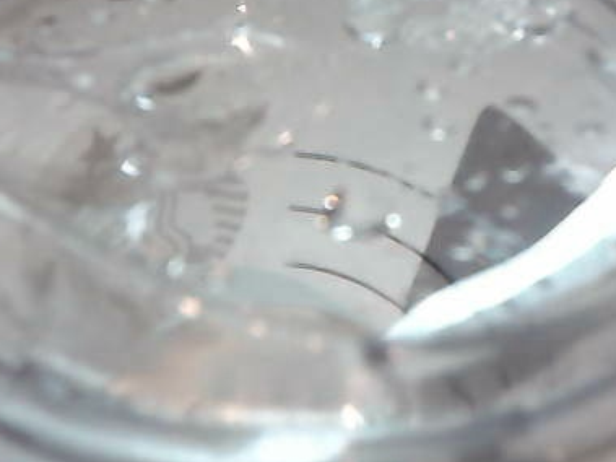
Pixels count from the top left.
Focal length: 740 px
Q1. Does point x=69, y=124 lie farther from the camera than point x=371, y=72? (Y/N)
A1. N

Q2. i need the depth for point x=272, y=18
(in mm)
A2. 310 millimetres

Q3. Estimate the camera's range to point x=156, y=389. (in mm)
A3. 174 millimetres

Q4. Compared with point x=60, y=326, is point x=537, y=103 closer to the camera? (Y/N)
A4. N

